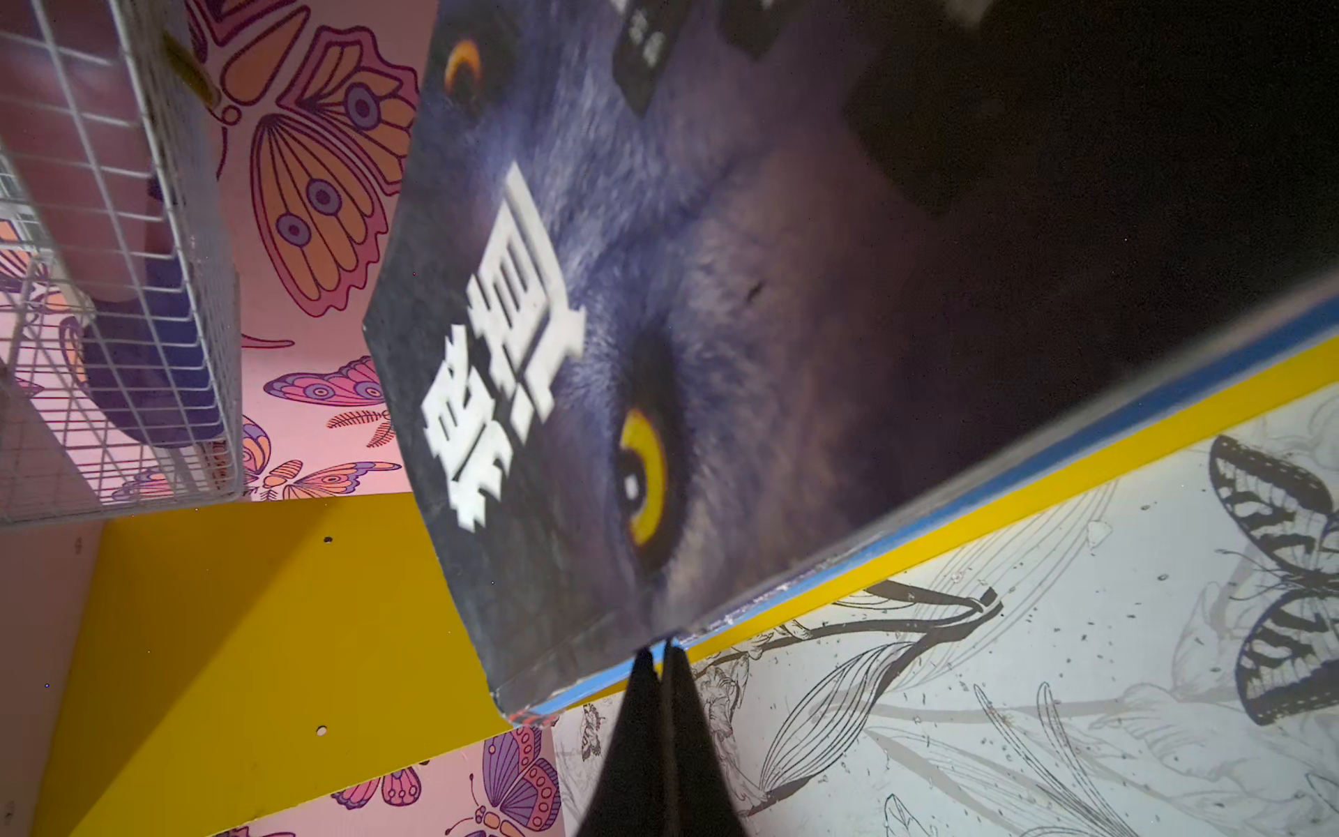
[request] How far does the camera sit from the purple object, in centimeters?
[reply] 16.2 centimeters
